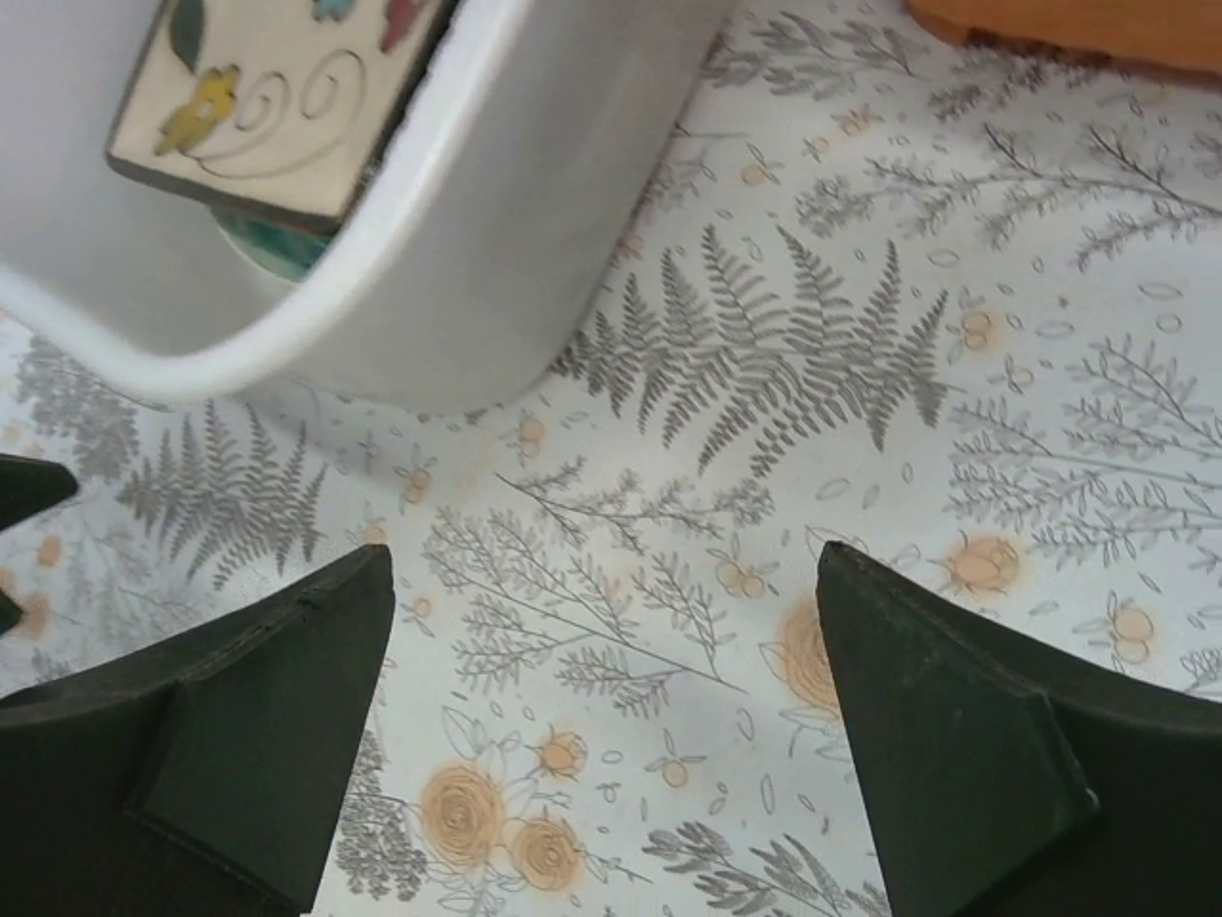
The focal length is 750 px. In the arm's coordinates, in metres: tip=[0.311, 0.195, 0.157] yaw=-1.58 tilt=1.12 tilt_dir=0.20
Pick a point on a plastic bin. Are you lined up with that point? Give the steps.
Plastic bin: pixel (455, 281)
Going straight down, the gripper lands at: (763, 590)
Error right in the image: about -0.064 m
Error up in the image: about 0.087 m
Image right, in the arm's axes = (cos(yaw), sin(yaw)) = (cos(-1.58), sin(-1.58)) = (-0.009, -1.000)
Image up, in the arm's axes = (-sin(yaw), cos(yaw)) = (1.000, -0.009)
Move = error right * image right + error up * image up = -0.064 * (-0.009, -1.000) + 0.087 * (1.000, -0.009) = (0.088, 0.063) m
Goal = tip + move = (0.311, 0.195) + (0.088, 0.063) = (0.399, 0.258) m
Length of the move = sqrt(0.088^2 + 0.063^2) = 0.108 m
Lined up (within 0.02 m)? 0.108 >= 0.02, so no
